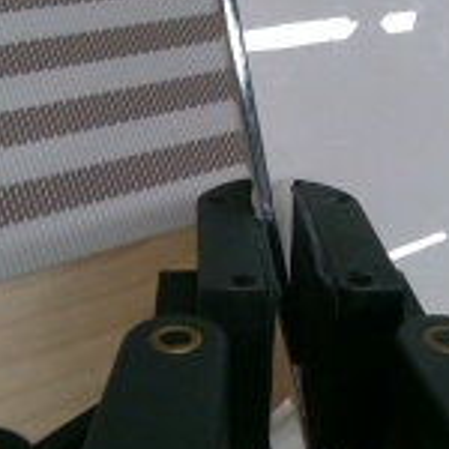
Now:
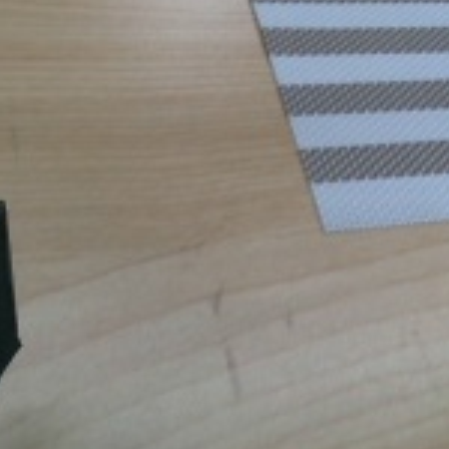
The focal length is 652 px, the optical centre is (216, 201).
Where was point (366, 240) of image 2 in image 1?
out of view
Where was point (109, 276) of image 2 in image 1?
out of view
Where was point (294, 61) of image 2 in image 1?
out of view
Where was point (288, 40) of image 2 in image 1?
out of view
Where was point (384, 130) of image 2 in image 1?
out of view
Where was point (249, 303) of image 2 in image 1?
out of view
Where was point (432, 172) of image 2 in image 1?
out of view
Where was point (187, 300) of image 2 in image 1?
out of view
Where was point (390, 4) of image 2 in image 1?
out of view
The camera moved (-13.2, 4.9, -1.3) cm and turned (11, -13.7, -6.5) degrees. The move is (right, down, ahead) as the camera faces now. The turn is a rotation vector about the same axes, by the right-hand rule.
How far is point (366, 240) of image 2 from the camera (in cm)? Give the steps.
Same point in image 1: out of view, so can't triangulate
Depth ~ 16.5 cm
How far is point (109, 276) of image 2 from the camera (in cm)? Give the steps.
Same point in image 1: out of view, so can't triangulate
Depth ~ 14.9 cm
